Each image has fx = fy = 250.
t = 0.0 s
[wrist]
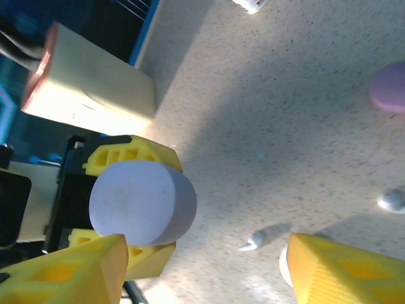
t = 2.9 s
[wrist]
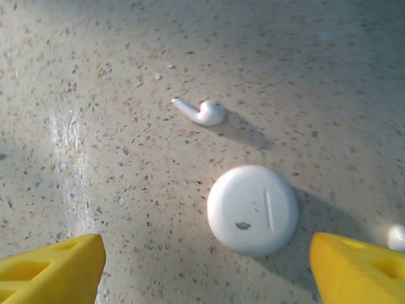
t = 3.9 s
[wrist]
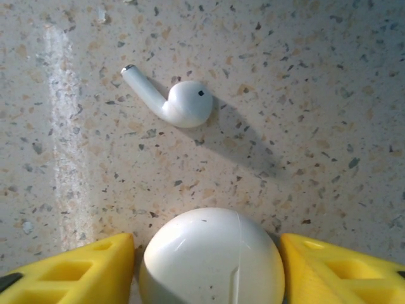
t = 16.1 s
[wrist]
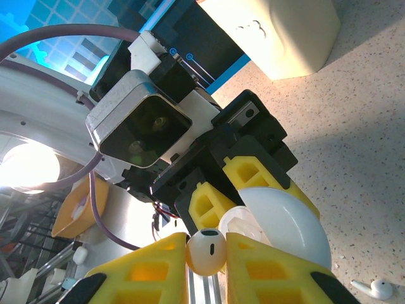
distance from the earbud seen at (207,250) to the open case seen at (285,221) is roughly 2.9 cm
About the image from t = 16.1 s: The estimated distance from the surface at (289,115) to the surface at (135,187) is 28.3 cm.
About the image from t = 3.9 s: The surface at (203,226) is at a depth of 7.7 cm.
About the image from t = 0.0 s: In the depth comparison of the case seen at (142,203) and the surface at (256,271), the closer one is the case seen at (142,203).
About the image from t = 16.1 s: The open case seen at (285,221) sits 8.6 cm from the camera.
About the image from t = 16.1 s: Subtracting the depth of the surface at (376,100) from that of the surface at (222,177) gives -14.9 cm.
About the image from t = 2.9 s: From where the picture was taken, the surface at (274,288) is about 14.2 cm away.
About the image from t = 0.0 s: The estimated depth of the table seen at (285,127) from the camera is 29.7 cm.
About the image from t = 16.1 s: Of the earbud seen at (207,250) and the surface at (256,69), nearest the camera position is the earbud seen at (207,250).
